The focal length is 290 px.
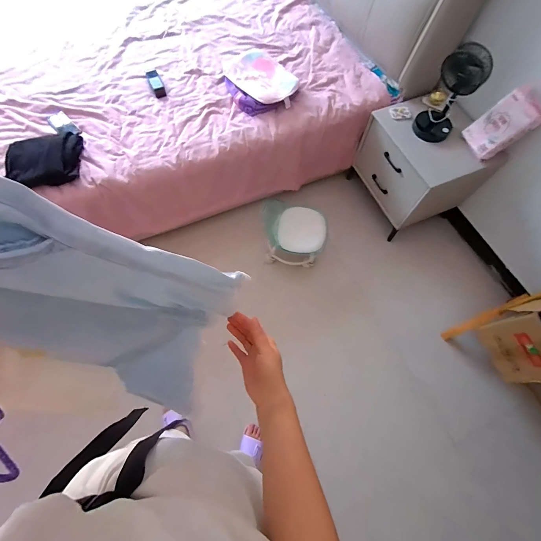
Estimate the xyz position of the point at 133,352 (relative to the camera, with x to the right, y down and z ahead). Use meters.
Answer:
(-0.169, 0.102, 0.356)

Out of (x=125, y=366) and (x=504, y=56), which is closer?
(x=125, y=366)

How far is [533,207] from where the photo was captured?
1.257m

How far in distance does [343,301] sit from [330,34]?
1360mm

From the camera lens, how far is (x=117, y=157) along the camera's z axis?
116.2cm

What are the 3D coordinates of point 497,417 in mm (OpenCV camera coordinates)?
(1161, 752, 1464)

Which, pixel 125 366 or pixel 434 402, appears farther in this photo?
pixel 434 402

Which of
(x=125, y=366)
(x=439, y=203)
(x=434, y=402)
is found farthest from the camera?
(x=434, y=402)

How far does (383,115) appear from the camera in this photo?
1268 millimetres

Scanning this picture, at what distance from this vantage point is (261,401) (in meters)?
0.409

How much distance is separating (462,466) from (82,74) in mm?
2811

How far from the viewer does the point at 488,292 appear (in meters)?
1.399

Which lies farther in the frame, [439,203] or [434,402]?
[434,402]

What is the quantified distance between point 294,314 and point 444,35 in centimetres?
130.3

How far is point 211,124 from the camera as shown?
4.128 ft

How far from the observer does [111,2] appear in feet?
5.242

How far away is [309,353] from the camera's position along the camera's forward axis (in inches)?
55.40

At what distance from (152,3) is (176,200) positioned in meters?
1.176

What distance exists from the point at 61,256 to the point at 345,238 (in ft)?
4.864

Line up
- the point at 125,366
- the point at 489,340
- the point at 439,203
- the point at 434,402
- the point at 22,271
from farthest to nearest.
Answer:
the point at 434,402
the point at 439,203
the point at 489,340
the point at 125,366
the point at 22,271

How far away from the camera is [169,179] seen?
117.9cm

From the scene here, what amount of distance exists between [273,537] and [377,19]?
173.7 centimetres

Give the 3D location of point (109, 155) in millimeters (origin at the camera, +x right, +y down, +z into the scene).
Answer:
(-650, -467, 1161)
